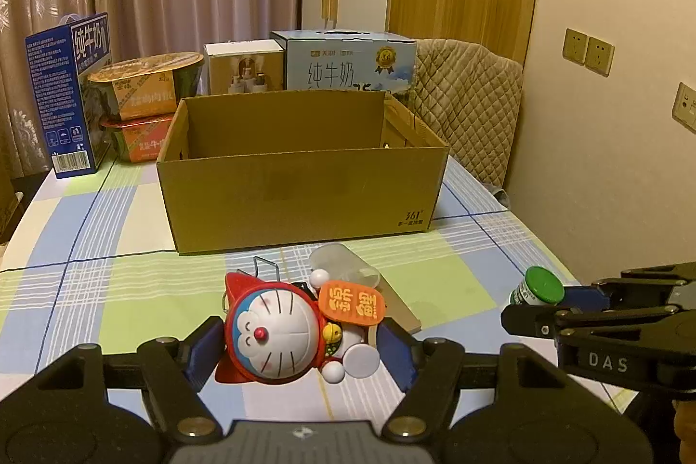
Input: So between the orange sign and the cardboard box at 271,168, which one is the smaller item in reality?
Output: the orange sign
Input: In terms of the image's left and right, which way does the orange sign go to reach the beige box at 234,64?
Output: left
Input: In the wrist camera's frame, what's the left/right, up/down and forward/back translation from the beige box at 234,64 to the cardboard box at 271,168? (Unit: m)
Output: 0.084 meters right, 0.222 meters down and 0.186 meters back
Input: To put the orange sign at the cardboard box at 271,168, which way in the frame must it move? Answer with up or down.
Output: up
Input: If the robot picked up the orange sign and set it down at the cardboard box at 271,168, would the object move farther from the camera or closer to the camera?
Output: farther
